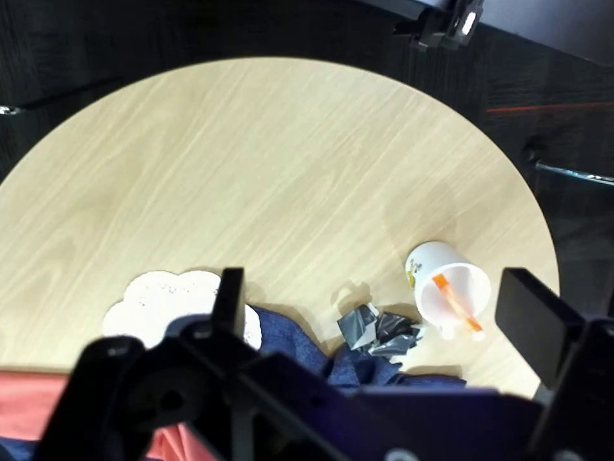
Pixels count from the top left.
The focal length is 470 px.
(1) Could you work out the distance between the point at (456, 303) and the surface at (577, 300) (cm)?
Solution: 133 centimeters
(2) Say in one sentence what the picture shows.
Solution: The picture shows a robot gripper above a light wooden table with a tipped white cup, some fabric and a few small items on it.
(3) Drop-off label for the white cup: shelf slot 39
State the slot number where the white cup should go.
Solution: The white cup should go in shelf slot 39.
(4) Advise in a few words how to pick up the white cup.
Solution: Grip its sides gently without squeezing.
(5) what's the gap in depth from the surface at (222, 79) to the surface at (407, 67)
(in cm)
Solution: That's about 75 centimeters.
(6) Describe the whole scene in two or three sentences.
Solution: A light wood-grain table with a rounded edge stands on a dark floor. Near the gripper are a white cup on its side with an orange and white item in it, a crumpled piece of dark shiny material, a white scalloped item, and dark blue and coral-red fabric. Black gripper parts fill much of the bottom of the view.
(7) Checking: how far is the point at (456, 303) from my camera right now (cm)?
Solution: Depth: 63 centimeters.
